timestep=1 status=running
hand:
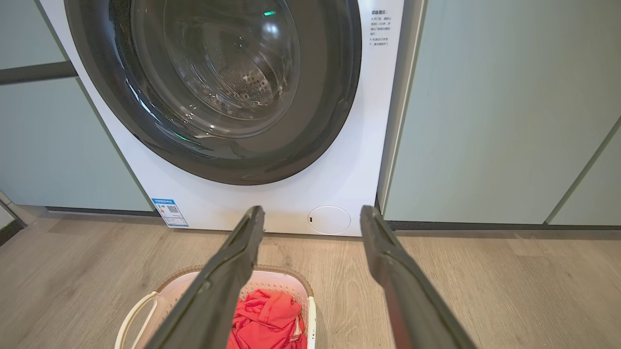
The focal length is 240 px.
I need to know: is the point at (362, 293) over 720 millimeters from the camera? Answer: No.
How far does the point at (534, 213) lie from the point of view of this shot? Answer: 587 millimeters.
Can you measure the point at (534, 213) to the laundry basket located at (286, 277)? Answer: 639 millimeters.
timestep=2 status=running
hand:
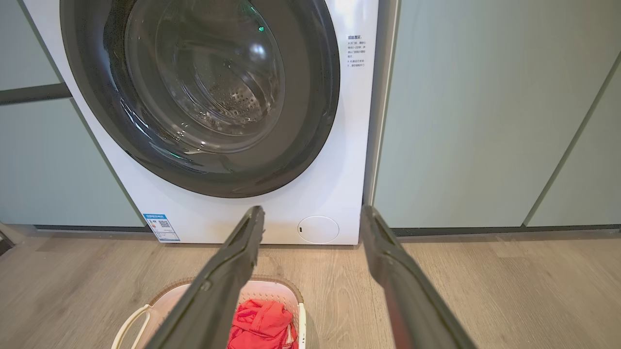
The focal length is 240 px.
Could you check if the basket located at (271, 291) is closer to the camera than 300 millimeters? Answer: No.
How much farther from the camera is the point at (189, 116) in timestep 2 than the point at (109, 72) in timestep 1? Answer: 97 millimeters.
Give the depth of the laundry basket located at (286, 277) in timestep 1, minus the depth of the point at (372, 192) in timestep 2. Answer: -132 millimeters.
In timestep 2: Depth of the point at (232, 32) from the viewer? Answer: 421 millimeters.
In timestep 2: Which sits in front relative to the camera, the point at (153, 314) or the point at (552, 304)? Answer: The point at (153, 314).
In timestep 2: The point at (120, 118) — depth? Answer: 471 millimeters.
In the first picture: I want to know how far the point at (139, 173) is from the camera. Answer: 596 millimeters.
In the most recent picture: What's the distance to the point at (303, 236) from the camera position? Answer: 669 millimeters.
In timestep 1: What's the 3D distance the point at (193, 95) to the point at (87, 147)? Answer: 337 millimeters.
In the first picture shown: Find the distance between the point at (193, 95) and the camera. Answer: 488 millimeters.
